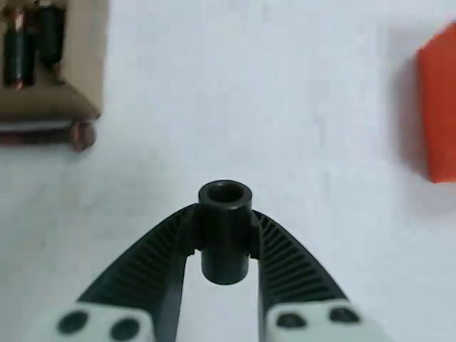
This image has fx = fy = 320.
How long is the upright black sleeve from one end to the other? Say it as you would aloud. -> Four centimetres.
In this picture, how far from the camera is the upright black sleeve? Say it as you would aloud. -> Twelve centimetres.
